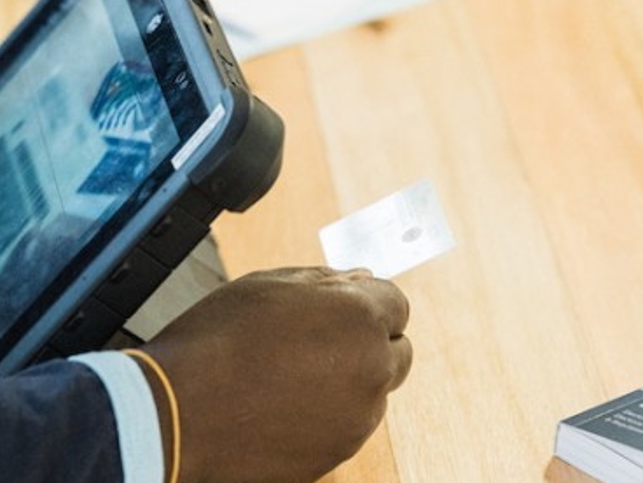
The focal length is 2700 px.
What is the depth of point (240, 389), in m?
1.079
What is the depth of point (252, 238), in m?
1.306
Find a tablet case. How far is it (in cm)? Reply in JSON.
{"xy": [159, 216], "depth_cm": 107.4}
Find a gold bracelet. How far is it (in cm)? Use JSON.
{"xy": [172, 417], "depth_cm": 106.8}
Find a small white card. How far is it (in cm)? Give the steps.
Position in the image: (390, 233)
Edge pixels: (324, 252), (446, 219)
Size in pixels = √((446 - 324)² + (252 - 219)²) = 126 px
Real size ≈ 5.7 cm
Depth = focal length · real size / size in pixels = 2700 · 5.7 / 126 = 122.1 cm
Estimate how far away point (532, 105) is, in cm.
141.2
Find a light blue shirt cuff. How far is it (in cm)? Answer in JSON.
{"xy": [131, 431], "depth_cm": 106.0}
